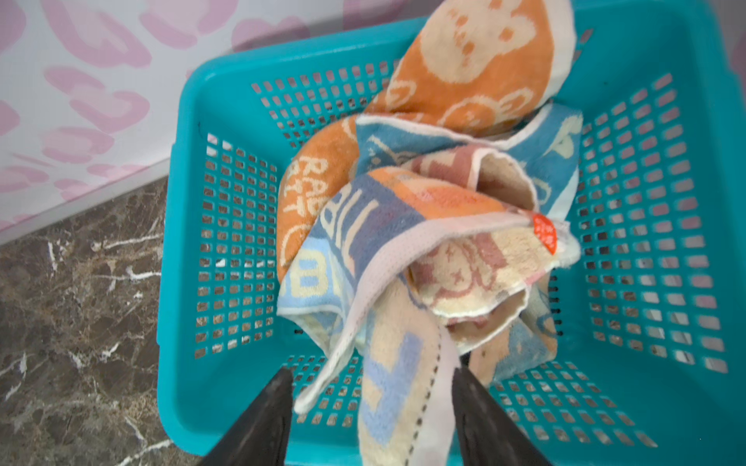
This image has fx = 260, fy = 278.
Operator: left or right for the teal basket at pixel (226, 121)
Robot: Left.
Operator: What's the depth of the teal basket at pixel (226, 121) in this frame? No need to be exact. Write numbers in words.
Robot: Two hundred twenty-three millimetres.
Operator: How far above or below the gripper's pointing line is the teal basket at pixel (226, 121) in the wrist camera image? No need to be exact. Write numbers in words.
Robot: Up by sixty-seven millimetres.
